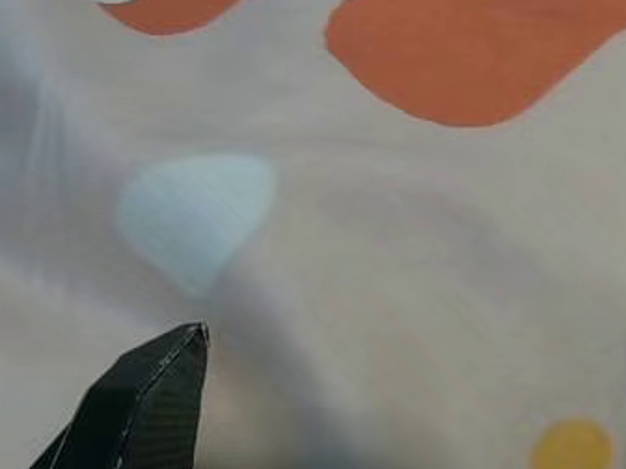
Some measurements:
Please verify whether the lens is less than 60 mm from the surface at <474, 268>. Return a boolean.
false
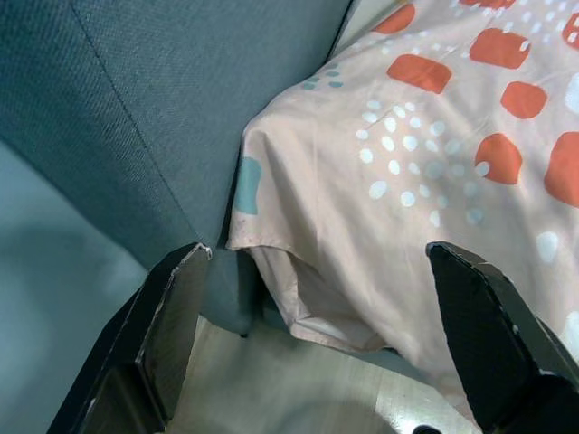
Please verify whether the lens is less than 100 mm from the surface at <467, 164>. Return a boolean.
false
